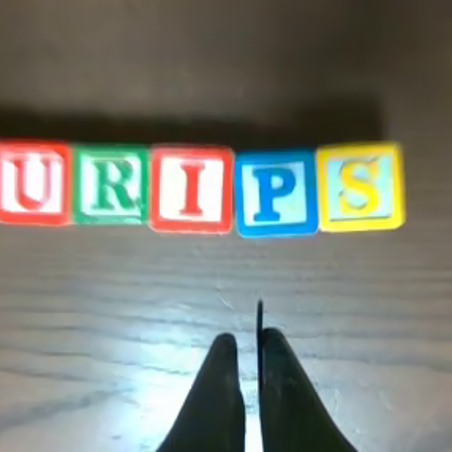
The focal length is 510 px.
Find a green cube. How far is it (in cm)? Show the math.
Position in the image: (109, 166)
Edge pixels: (111, 146), (111, 225)
Apparent size = 225 - 146 = 79 px
Physical size ≈ 2.9 cm
Depth = focal length * physical size / apparent size = 510 * 2.9 / 79 = 18.7 cm
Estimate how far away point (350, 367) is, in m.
0.21
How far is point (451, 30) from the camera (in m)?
0.21
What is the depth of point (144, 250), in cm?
22.0
